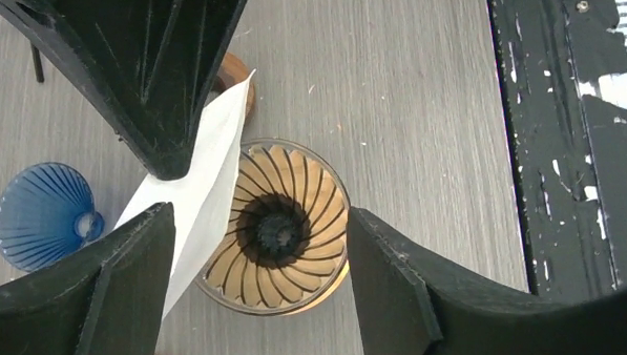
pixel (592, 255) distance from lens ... 40.4 cm.
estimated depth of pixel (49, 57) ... 12.7 cm.
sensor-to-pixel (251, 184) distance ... 33.3 cm.
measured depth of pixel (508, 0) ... 45.5 cm.
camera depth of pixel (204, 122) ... 16.8 cm.
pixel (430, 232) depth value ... 41.9 cm.
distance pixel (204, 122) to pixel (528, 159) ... 34.6 cm.
